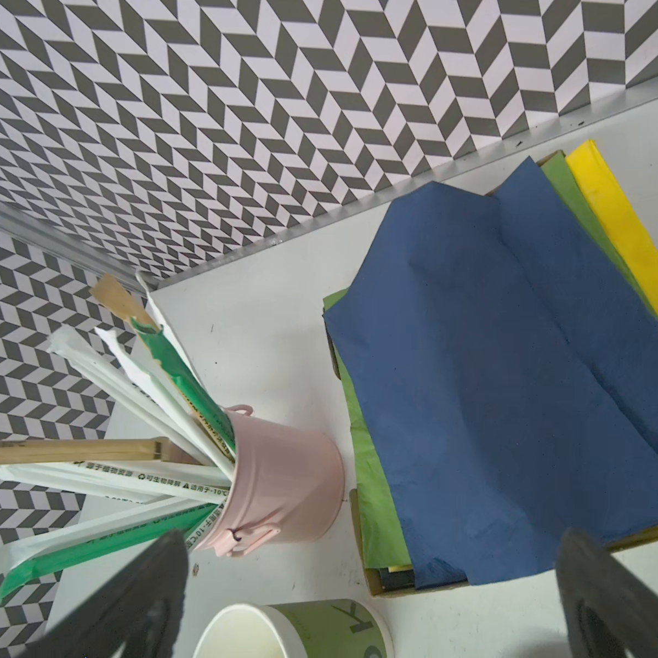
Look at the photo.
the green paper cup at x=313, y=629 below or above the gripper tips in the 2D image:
below
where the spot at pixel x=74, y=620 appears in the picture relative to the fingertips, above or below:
below
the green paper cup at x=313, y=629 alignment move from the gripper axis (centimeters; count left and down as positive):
(2.2, 13.6)
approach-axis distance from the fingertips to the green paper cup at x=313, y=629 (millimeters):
53
